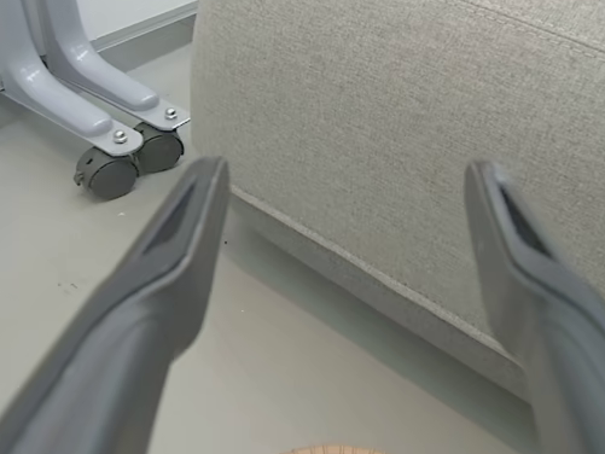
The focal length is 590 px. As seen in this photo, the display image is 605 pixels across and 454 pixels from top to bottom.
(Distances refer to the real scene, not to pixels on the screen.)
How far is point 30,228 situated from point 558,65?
1.707 ft

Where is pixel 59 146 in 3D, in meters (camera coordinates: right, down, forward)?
(-0.283, -0.095, 0.705)

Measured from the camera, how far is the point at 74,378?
69 mm

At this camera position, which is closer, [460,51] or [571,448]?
[571,448]

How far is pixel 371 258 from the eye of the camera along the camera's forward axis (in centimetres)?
45.0

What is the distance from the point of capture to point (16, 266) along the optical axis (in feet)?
1.904

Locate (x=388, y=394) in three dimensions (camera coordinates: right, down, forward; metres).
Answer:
(0.074, 0.139, 0.518)

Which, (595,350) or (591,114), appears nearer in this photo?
(595,350)

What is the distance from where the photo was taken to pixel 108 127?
64.0 centimetres

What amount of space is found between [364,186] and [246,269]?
0.734ft

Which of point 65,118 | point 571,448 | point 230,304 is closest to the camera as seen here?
point 571,448

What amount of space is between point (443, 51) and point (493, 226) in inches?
10.63

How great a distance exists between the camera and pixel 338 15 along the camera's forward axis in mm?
368

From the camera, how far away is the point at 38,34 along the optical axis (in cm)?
67.7

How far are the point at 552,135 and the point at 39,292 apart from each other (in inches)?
18.22

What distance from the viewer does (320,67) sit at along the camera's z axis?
0.384 metres

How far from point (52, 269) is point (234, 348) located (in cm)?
19.5

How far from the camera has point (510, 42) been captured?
32.0cm

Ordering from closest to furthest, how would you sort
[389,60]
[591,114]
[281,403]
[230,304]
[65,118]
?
1. [591,114]
2. [389,60]
3. [281,403]
4. [230,304]
5. [65,118]

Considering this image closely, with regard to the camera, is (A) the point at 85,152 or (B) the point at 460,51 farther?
(A) the point at 85,152

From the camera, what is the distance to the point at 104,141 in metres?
0.631

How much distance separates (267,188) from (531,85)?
23.0 centimetres

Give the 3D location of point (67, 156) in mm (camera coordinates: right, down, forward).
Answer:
(-270, -82, 694)
